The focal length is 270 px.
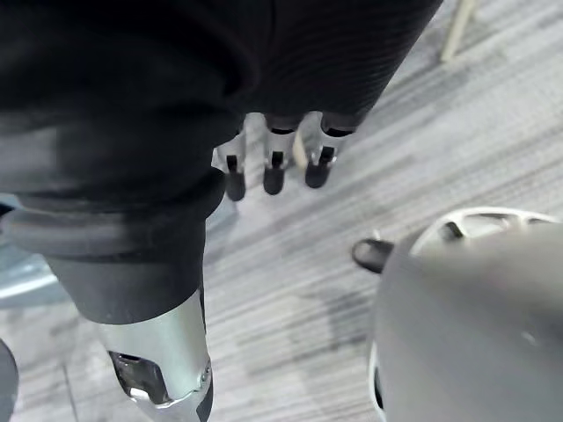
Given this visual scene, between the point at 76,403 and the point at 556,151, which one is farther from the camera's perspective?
the point at 76,403

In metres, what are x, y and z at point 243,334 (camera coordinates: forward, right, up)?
(0.625, -0.072, -0.265)

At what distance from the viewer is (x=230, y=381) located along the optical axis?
0.625 metres

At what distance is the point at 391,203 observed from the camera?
546 millimetres

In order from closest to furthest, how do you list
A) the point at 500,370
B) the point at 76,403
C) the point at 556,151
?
the point at 500,370, the point at 556,151, the point at 76,403

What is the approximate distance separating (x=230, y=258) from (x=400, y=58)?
0.607m

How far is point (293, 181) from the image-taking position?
614 mm

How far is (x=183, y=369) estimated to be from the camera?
7.3 centimetres

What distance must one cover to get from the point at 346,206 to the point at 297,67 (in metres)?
0.532

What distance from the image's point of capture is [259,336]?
0.612 metres

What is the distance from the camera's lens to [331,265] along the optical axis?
0.573m

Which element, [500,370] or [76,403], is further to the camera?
[76,403]

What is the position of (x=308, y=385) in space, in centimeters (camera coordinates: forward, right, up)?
(57.0, 7.3, -35.0)

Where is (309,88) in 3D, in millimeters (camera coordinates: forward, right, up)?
(71, 9, 36)

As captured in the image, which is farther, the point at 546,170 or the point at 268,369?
the point at 268,369

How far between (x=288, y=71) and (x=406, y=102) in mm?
597

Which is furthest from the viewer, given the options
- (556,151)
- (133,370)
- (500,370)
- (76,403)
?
(76,403)

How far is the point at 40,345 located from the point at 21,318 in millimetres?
137

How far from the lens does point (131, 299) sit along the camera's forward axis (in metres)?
0.061

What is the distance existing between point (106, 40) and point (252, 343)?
65.5 cm

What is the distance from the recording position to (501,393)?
0.450 ft

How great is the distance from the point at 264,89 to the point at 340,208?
53.0 cm

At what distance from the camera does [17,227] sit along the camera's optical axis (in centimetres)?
5.1
